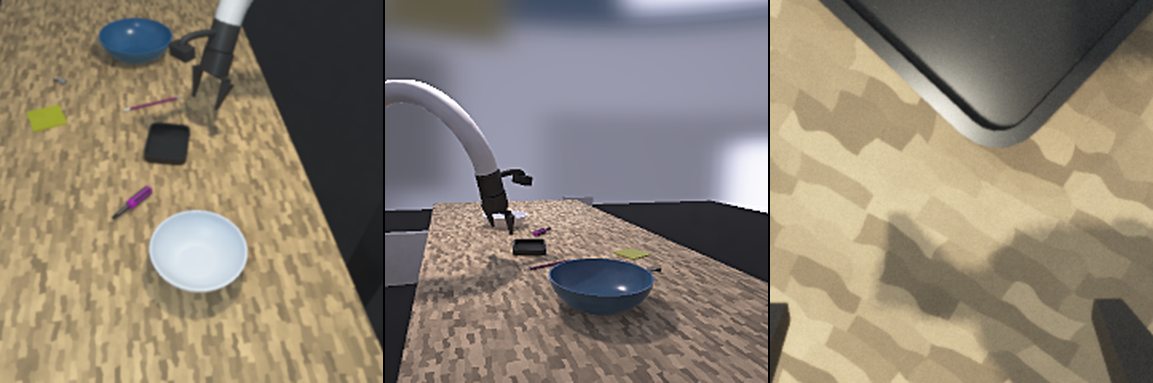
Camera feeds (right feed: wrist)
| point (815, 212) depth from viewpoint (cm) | 18.9 |
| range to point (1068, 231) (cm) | 18.2 |
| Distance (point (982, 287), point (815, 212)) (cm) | 6.5 |
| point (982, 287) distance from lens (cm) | 18.8 |
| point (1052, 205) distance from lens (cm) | 18.0 |
